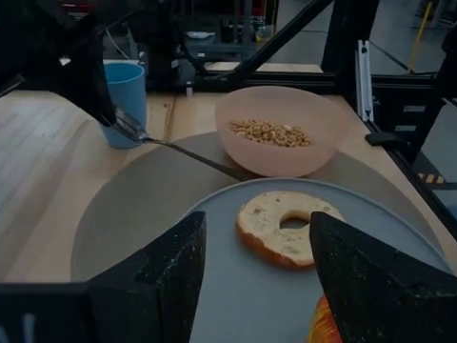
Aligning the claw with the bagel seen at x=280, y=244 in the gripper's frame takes 0.031 m right and 0.101 m down.
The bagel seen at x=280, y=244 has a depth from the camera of 0.282 m.
